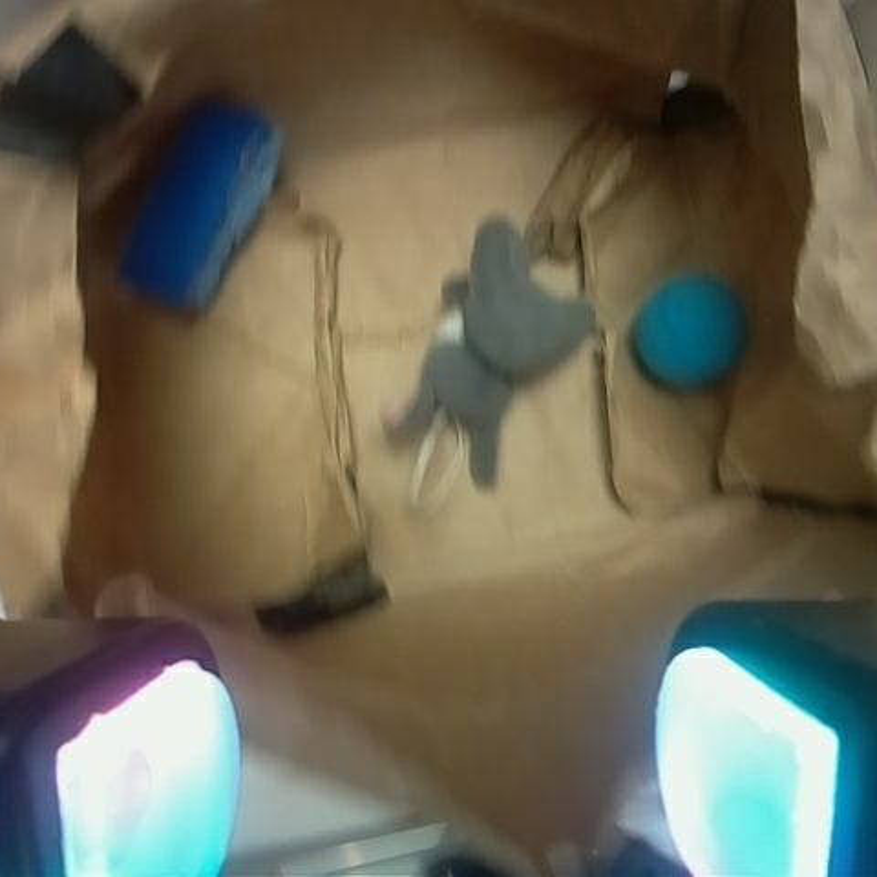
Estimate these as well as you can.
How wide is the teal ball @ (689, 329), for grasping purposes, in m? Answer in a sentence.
The teal ball @ (689, 329) has a width of 0.039 m.

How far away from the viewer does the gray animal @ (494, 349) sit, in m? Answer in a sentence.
From the viewpoint of this photo, the gray animal @ (494, 349) is 0.204 m away.

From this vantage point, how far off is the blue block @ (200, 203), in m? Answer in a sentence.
Looking through the camera, the blue block @ (200, 203) is about 0.201 m away.

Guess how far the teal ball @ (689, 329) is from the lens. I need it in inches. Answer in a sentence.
In this image, the depth of the teal ball @ (689, 329) is roughly 8.5 in.

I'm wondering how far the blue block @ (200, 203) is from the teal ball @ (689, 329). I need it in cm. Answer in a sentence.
The teal ball @ (689, 329) and the blue block @ (200, 203) are 17.7 cm apart.

